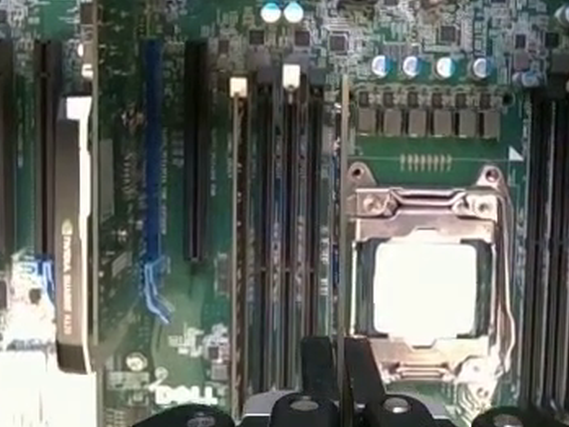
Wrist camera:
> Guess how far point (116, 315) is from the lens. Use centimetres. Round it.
Roughly 23 cm.
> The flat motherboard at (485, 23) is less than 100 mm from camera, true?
no
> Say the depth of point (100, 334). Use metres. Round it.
The camera is 0.21 m from point (100, 334).
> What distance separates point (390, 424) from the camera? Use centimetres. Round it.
Close to 11 cm.
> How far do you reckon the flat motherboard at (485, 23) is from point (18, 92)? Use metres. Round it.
About 0.20 m, straight-line.
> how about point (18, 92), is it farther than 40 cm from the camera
no
